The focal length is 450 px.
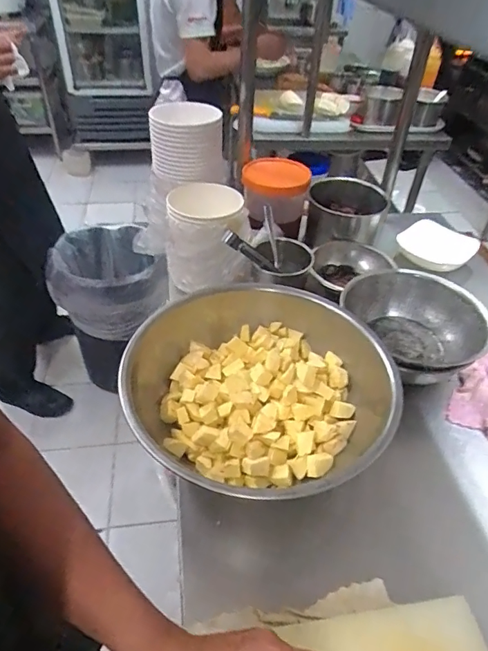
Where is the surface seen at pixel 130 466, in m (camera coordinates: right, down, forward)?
(-0.406, 0.505, 1.615)

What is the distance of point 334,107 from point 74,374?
149.4 centimetres

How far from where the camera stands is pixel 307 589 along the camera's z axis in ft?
1.901

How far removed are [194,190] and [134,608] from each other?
72.4 cm

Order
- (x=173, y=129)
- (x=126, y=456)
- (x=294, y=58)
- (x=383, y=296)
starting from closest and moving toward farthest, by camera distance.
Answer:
(x=383, y=296) → (x=173, y=129) → (x=126, y=456) → (x=294, y=58)

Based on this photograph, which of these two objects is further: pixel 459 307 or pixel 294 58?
pixel 294 58

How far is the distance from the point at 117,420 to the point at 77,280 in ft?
1.861

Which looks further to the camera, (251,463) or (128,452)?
(128,452)

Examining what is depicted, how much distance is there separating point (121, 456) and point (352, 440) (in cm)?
120.5

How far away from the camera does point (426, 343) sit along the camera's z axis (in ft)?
2.482

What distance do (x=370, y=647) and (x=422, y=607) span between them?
0.068 m

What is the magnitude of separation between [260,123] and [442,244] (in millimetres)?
960

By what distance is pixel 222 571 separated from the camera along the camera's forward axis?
2.022ft

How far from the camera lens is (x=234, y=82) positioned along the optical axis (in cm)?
173.8

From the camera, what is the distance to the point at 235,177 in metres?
1.032

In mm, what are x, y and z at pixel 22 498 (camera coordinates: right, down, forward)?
(-183, 143, 375)

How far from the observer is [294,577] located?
588 millimetres

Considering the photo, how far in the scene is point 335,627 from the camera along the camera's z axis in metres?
0.442

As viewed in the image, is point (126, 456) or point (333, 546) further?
point (126, 456)

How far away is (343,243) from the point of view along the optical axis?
0.922 metres

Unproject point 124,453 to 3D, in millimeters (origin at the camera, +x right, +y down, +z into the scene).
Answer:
(-430, 460, 1632)

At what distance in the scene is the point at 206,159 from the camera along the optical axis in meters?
0.923

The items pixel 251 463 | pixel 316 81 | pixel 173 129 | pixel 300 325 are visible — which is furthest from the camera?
pixel 316 81
